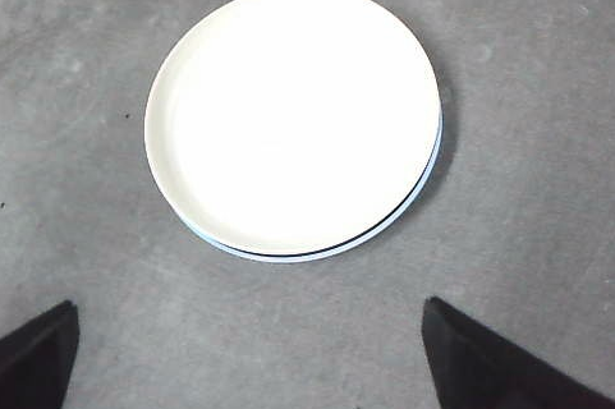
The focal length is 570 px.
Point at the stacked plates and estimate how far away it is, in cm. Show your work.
Pixel: (292, 118)
Edge pixels: (150, 165), (436, 83)
Size in the image = √((436 − 150)² + (165 − 83)²) = 298 px
Actual size ≈ 20.8 cm
Depth = focal length × actual size / size in the image = 570 × 20.8 / 298 = 39.8 cm
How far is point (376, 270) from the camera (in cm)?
36.8
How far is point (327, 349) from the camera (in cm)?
35.3
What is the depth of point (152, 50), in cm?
49.4
